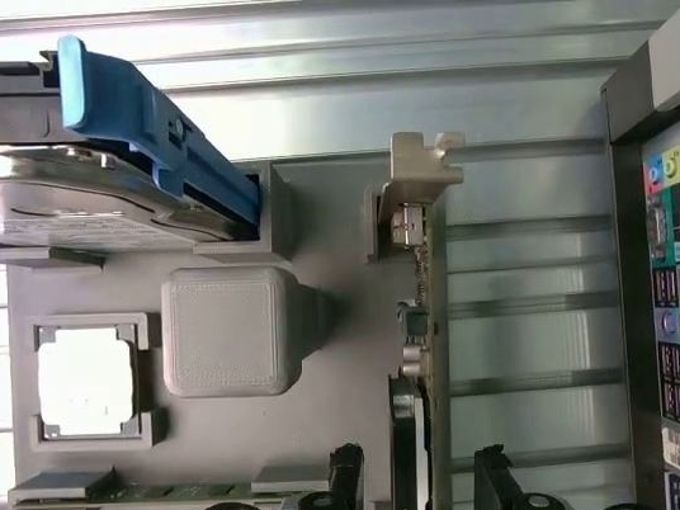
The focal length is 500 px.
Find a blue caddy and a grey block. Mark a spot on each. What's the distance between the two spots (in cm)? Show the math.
Blue caddy: pixel (140, 126), depth ~ 10.3 cm
Grey block: pixel (230, 329), depth ~ 10.8 cm
Offset across the image ~ 4.6 cm
Depth offset = 10.8 - 10.3 = 0.5 cm
Total distance = sqrt(offset across the image**2 + depth offset**2) = sqrt(4.6**2 + 0.5**2) = 4.6 cm
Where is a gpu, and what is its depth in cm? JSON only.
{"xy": [411, 419], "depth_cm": 17.5}
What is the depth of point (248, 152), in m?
0.25
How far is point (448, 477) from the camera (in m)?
0.26
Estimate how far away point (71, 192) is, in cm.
11.6
